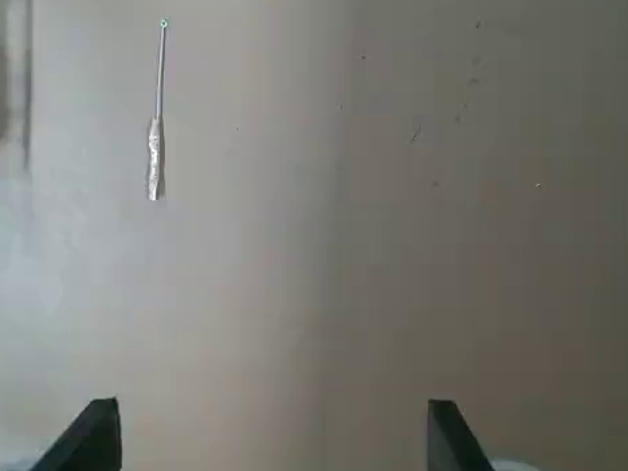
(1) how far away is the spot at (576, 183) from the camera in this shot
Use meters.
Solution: 0.564 m
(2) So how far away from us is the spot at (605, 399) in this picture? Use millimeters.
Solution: 613 mm
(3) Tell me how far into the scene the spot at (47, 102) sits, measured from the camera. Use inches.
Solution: 22.4 in
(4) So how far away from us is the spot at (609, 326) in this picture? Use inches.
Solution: 23.4 in
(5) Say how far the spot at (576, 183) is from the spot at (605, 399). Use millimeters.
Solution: 259 mm
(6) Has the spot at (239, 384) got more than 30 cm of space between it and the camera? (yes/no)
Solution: yes
